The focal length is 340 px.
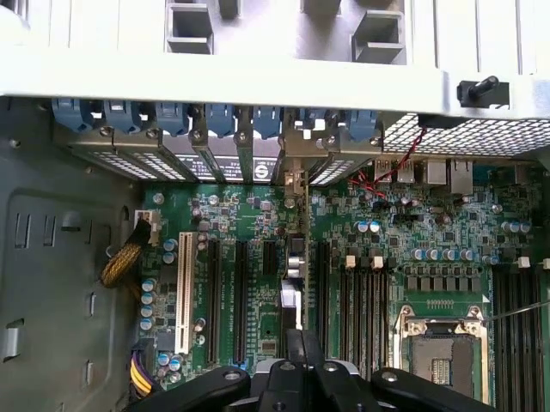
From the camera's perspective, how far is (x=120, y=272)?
7.32 inches

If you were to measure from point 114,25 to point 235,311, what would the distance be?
263 mm

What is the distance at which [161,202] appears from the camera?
0.847 ft

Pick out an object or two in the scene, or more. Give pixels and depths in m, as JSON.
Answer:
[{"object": "motherboard", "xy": [429, 232], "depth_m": 0.269}]

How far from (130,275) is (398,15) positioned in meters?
0.281

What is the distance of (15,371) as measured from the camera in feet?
0.433

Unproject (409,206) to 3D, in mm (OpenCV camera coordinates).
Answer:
(106, -3, 264)

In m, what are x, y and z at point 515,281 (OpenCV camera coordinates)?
(0.193, 0.057, 0.268)

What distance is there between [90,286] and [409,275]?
0.223 meters

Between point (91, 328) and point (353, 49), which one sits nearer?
point (91, 328)

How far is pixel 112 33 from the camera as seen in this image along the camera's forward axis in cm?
28.9

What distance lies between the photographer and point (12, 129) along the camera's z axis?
0.409ft

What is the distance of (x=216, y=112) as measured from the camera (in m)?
0.140

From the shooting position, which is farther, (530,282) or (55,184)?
(530,282)

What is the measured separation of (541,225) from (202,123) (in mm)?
286

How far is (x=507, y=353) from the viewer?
0.265 m

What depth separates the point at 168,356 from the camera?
24.5cm

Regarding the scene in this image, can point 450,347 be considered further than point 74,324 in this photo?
Yes
